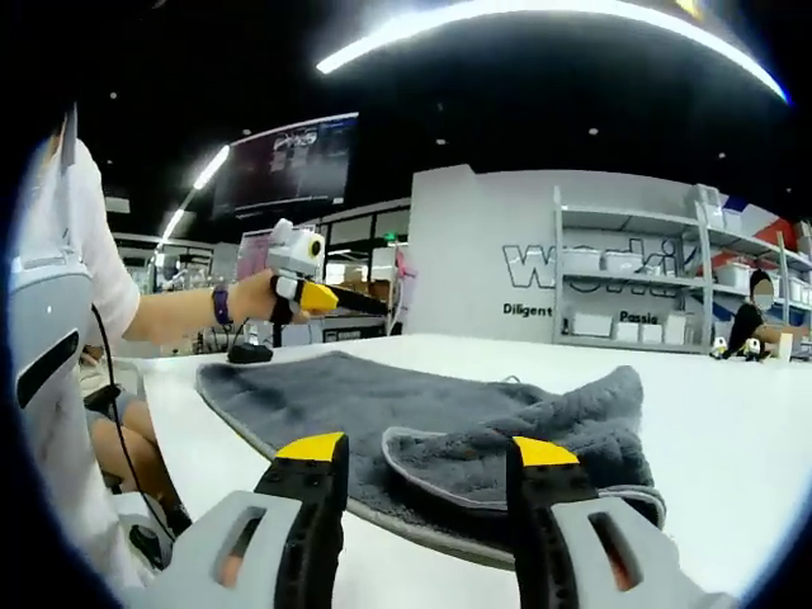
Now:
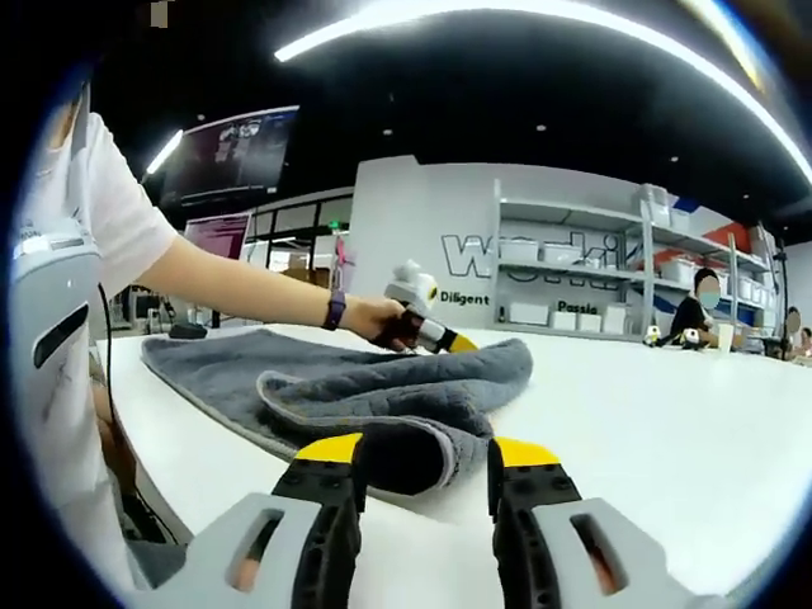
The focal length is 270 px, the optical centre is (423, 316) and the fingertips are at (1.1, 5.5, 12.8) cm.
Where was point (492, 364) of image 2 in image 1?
[619, 396]
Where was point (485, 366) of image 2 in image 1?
[614, 399]
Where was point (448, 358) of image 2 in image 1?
[584, 394]
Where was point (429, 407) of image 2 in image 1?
[604, 463]
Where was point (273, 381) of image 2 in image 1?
[397, 439]
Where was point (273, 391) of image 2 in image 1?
[399, 453]
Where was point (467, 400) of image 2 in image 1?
[640, 450]
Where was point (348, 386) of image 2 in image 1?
[494, 440]
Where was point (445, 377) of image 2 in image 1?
[584, 416]
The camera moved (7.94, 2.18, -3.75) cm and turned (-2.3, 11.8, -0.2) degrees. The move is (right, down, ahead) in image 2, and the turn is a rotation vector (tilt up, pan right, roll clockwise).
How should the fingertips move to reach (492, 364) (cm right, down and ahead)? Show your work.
Same point in image 1: (619, 396)
Lens distortion: too large to triangulate
Estimated depth ≈ 31.0 cm
Right of the camera ≈ 8.3 cm
Down from the camera ≈ 5.8 cm
From the fingertips = (right, down, depth) - fingertips = (8.3, 5.8, 31.0) - (1.1, 5.5, 12.8) = (7.2, 0.3, 18.2) cm
Would the fingertips close on that exact spot? no
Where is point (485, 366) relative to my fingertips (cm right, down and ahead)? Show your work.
Same point in image 1: (614, 399)
Lens distortion: too large to triangulate
Estimated depth ≈ 30.2 cm
Right of the camera ≈ 7.2 cm
Down from the camera ≈ 5.7 cm
From the fingertips = (right, down, depth) - fingertips = (7.2, 5.7, 30.2) - (1.1, 5.5, 12.8) = (6.1, 0.2, 17.4) cm
Would the fingertips close on that exact spot? no
